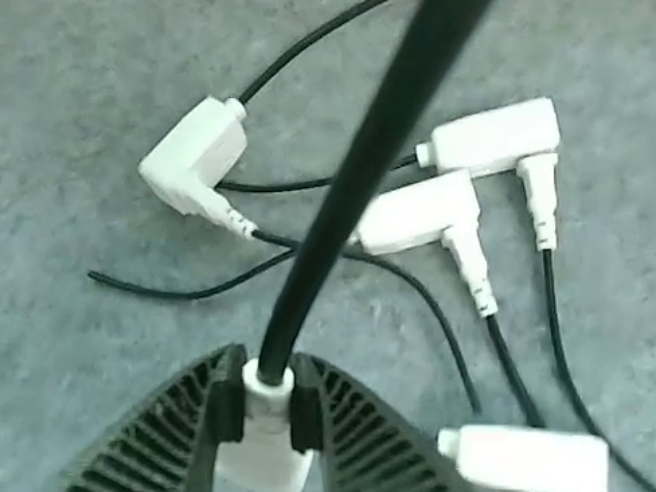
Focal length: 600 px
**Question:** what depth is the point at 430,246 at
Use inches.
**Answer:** Around 10.4 inches.

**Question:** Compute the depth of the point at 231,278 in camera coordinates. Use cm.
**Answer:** I'd say 27.6 centimeters.

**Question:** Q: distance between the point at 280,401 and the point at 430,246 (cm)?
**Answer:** 15.8 centimeters or so.

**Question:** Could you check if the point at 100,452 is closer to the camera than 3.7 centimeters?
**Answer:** No

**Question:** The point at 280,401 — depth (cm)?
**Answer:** It's 12.0 centimeters away.

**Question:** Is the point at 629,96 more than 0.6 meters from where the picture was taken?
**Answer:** No

